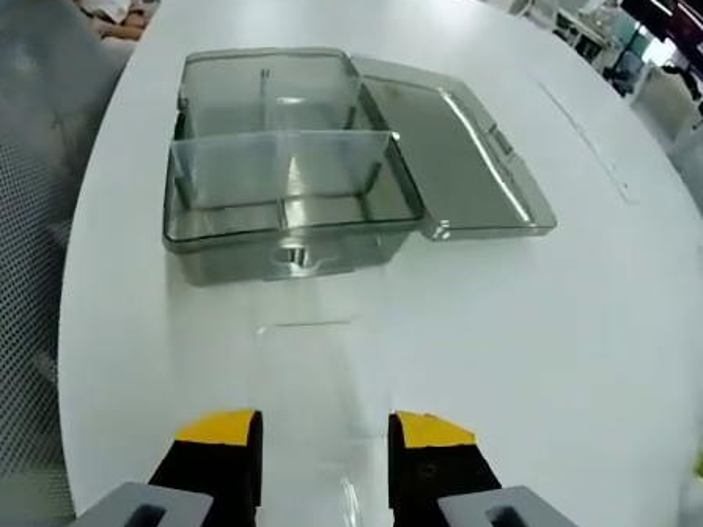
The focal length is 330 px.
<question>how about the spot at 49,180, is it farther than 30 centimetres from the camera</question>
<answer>Nope.</answer>
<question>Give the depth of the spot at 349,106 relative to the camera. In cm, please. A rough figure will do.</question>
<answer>21 centimetres.</answer>
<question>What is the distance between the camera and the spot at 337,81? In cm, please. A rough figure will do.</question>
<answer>23 centimetres.</answer>
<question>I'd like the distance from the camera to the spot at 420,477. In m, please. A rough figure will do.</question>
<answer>0.07 metres.</answer>
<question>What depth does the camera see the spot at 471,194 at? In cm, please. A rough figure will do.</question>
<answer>19 centimetres.</answer>
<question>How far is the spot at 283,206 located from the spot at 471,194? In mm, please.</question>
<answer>114 millimetres.</answer>
